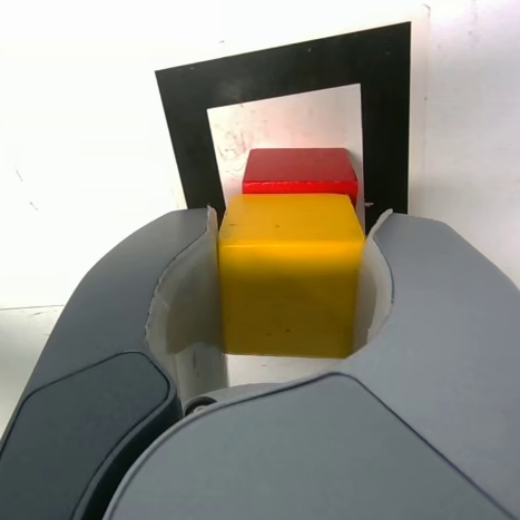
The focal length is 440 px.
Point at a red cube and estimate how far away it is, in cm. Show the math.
Location: (273, 169)
Edges: (246, 165), (355, 177)
Apparent span = sqrt((355 - 246)^2 + (177 - 165)^2) = 110 px
Actual span ≈ 4.1 cm
Depth = focal length * actual span / apparent span = 440 * 4.1 / 110 = 16.4 cm
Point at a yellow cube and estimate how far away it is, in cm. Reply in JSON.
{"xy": [288, 246], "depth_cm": 11.4}
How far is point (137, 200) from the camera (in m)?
0.21
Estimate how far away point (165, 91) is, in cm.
18.0
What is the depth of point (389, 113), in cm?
17.2
